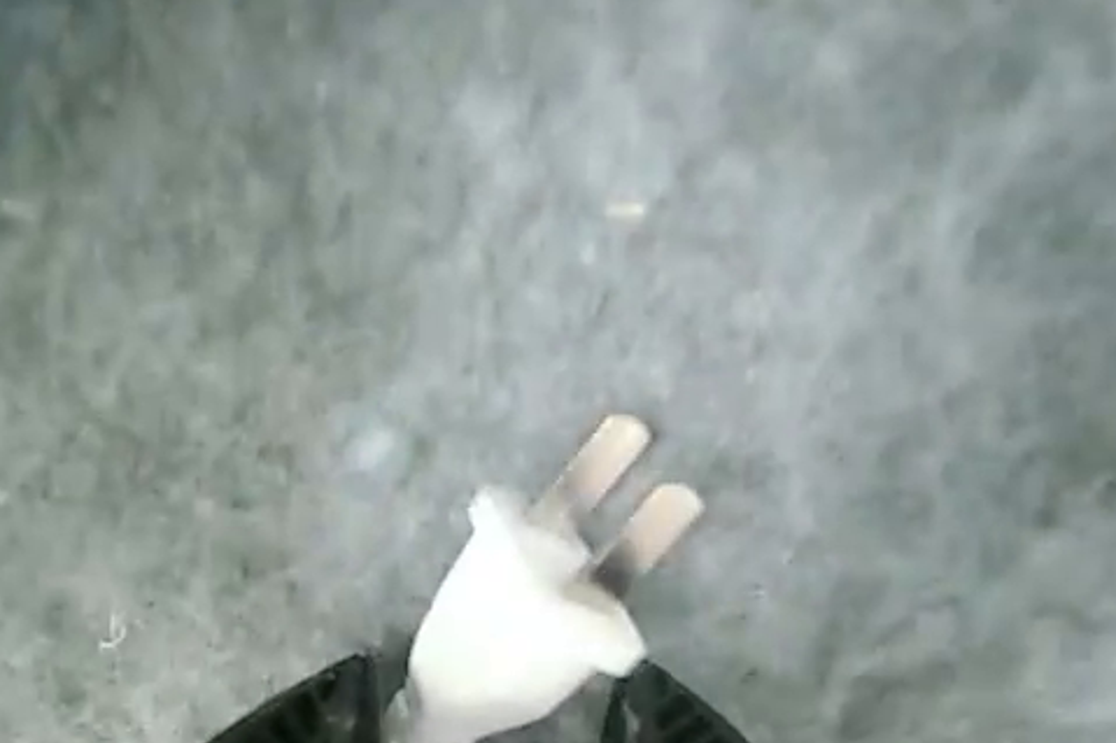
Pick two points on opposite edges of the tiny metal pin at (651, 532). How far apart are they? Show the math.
Real size ≈ 1.5 cm
Endpoints: (604, 589), (689, 487)
Size in pixels = √((689 - 604)² + (589 - 487)²) = 133 px
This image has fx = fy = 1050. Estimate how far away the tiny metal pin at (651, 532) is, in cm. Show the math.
Distance = focal length · real size / size in pixels = 1050 · 1.5 / 133 = 11.8 cm
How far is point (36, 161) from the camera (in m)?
0.107
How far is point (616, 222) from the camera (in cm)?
11.2
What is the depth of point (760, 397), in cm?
11.8
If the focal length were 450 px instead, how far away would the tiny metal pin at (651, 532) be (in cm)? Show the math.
Distance = focal length · real size / size in pixels = 450 · 1.5 / 133 = 5.1 cm
